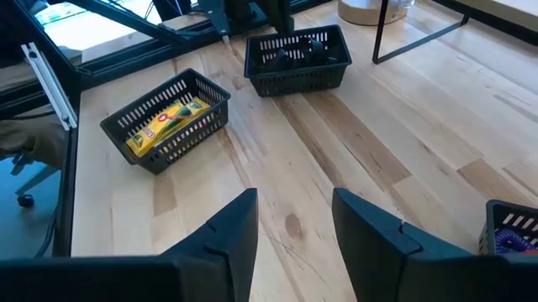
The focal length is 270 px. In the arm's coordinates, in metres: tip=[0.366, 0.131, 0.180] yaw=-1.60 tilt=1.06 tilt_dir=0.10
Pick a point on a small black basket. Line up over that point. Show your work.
Small black basket: pixel (510, 216)
Going straight down, the gripper lands at: (329, 296)
Error right in the picture ≈ 0.163 m
Error up in the picture ≈ 0.050 m
Picture right, in the arm's axes = (cos(yaw), sin(yaw)) = (cos(-1.60), sin(-1.60)) = (-0.029, -1.000)
Picture up, in the arm's axes = (-sin(yaw), cos(yaw)) = (1.000, -0.029)
Move = error right × picture right + error up × picture up = 0.163 × (-0.029, -1.000) + 0.050 × (1.000, -0.029) = (0.045, -0.164) m
Goal = tip + move = (0.366, 0.131) + (0.045, -0.164) = (0.411, -0.033) m
Distance to move = √(0.045² + (-0.164)²) = 0.170 m
Lined up before moving (within 0.02 m)? 0.170 ≥ 0.02, so no
